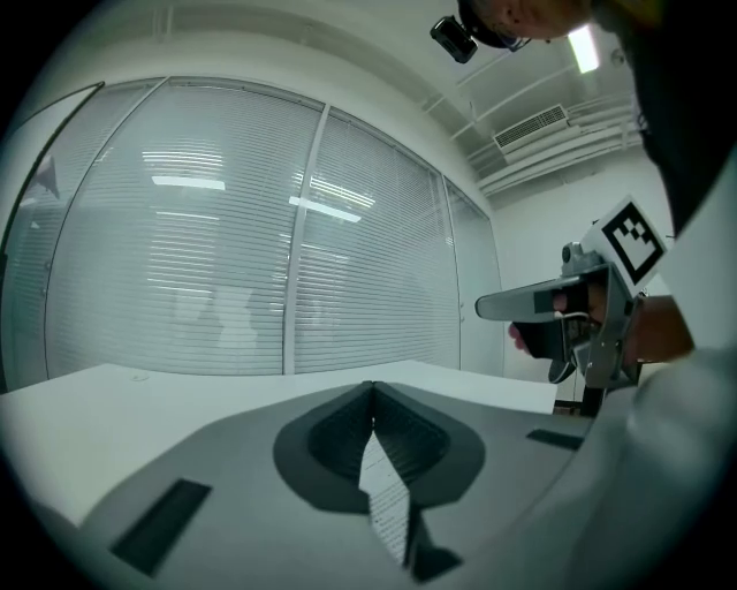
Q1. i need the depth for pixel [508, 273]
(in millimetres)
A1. approx. 1744 mm

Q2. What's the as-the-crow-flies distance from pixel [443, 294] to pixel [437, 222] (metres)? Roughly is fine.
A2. approx. 0.51 m

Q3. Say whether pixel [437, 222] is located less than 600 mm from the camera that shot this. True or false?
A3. false

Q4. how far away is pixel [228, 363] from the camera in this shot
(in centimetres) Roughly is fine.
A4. approx. 43 cm

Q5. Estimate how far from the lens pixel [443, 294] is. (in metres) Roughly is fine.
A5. approx. 1.05 m

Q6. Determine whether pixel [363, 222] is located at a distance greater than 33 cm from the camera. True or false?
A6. true

